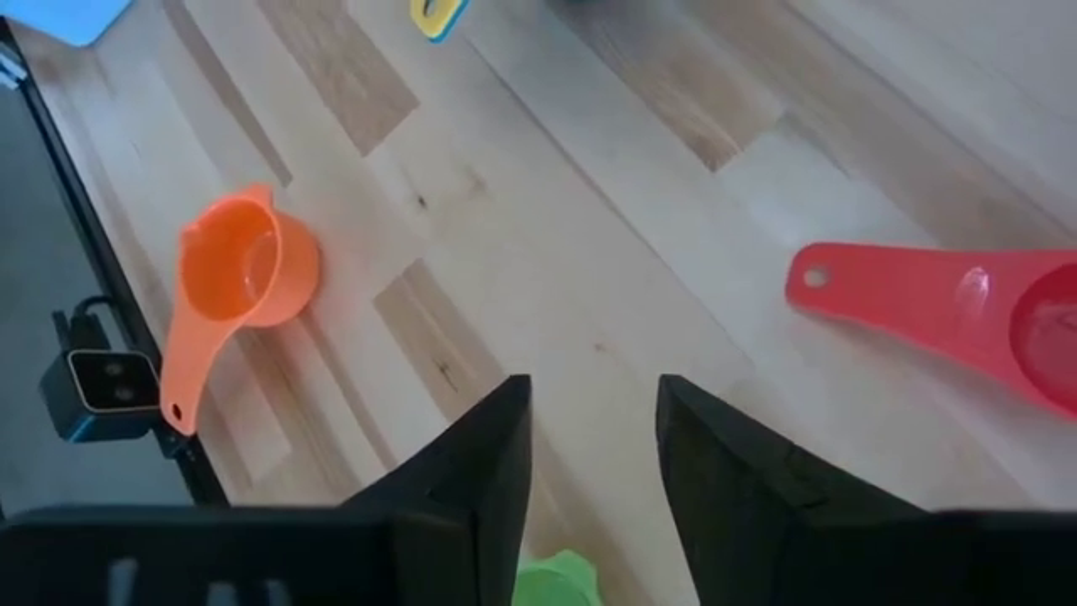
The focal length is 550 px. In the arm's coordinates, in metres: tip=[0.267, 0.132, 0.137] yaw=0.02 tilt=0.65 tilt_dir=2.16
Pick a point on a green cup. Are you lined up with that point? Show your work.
Green cup: at (556, 579)
Spot straight below the gripper: (694, 400)
Error right in the image ≈ -0.058 m
Error up in the image ≈ -0.075 m
Image right, in the arm's axes = (cos(yaw), sin(yaw)) = (cos(0.02), sin(0.02)) = (1.000, 0.020)
Image up, in the arm's axes = (-sin(yaw), cos(yaw)) = (-0.020, 1.000)
Move = error right × image right + error up × image up = -0.058 × (1.000, 0.020) + (-0.075) × (-0.020, 1.000) = (-0.057, -0.076) m
Goal = tip + move = (0.267, 0.132) + (-0.057, -0.076) = (0.210, 0.056) m
Distance to move = √((-0.057)² + (-0.076)²) = 0.095 m
Lined up (within 0.02 m)? 0.095 ≥ 0.02, so no
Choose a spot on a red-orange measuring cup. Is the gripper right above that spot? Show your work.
Red-orange measuring cup: at (981, 305)
Spot straight below the gripper: (694, 400)
Error right in the image ≈ 0.104 m
Error up in the image ≈ 0.034 m
Image right, in the arm's axes = (cos(yaw), sin(yaw)) = (cos(0.02), sin(0.02)) = (1.000, 0.020)
Image up, in the arm's axes = (-sin(yaw), cos(yaw)) = (-0.020, 1.000)
Move = error right × image right + error up × image up = 0.104 × (1.000, 0.020) + 0.034 × (-0.020, 1.000) = (0.103, 0.036) m
Goal = tip + move = (0.267, 0.132) + (0.103, 0.036) = (0.370, 0.168) m
Distance to move = √(0.103² + 0.036²) = 0.109 m
Lined up (within 0.02 m)? 0.109 ≥ 0.02, so no
